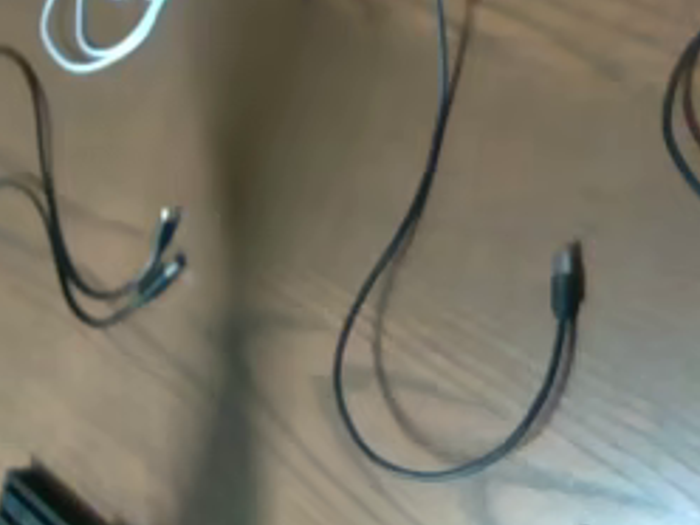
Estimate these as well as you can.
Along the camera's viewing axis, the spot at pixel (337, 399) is 53.3 cm out.
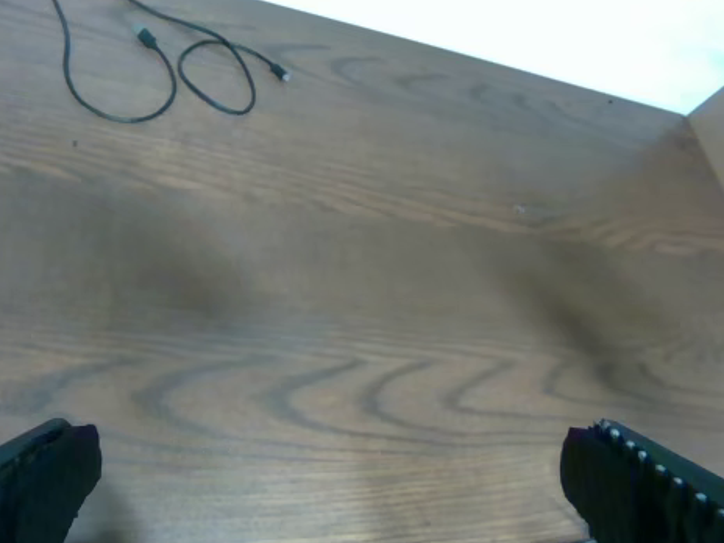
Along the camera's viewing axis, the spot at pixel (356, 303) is 55.4 cm out.
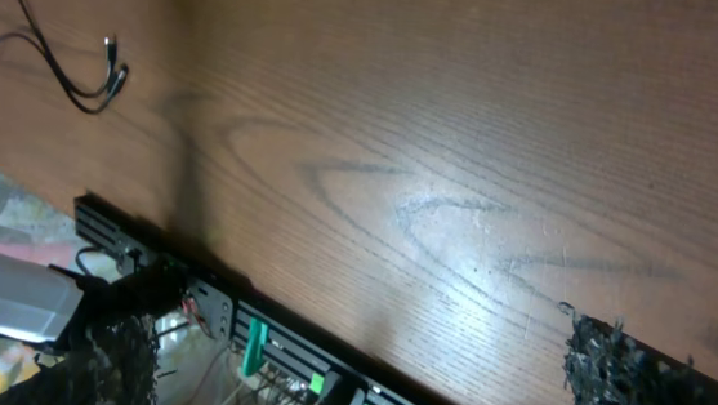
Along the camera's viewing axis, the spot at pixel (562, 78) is 28.3 cm out.
